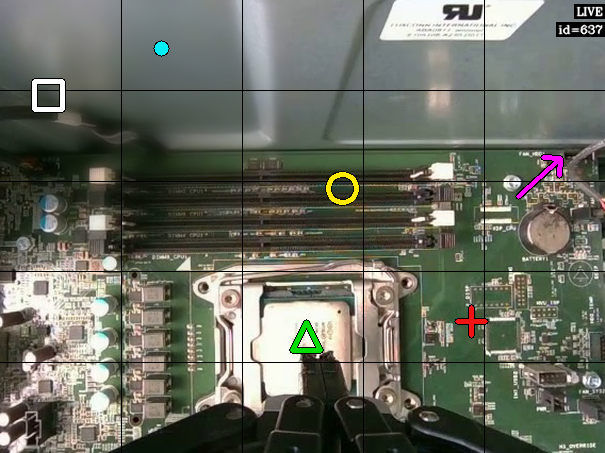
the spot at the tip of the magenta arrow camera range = 20.0 cm
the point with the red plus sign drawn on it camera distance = 20.1 cm
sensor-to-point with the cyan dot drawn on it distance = 10.9 cm
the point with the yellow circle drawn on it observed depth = 19.9 cm
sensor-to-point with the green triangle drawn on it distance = 19.0 cm
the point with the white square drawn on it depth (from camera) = 13.9 cm
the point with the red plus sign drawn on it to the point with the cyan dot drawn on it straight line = 17.5 cm
